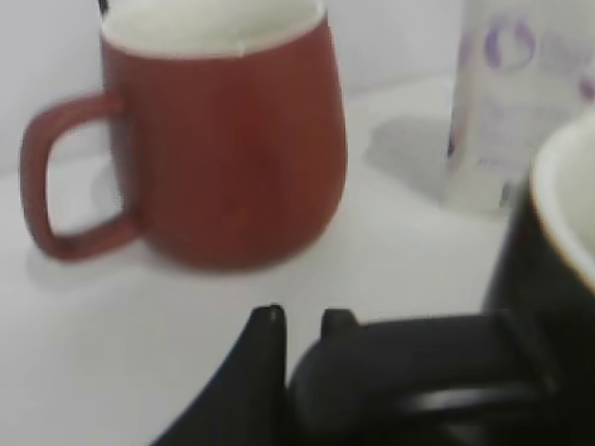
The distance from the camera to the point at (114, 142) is 21.4 cm.
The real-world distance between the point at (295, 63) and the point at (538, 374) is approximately 14.4 cm.
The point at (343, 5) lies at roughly 32.4 cm from the camera.
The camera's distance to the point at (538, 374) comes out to 6.8 cm.
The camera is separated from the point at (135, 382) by 19.1 cm.
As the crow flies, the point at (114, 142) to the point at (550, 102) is 15.1 cm.
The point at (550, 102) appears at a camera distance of 21.4 cm.
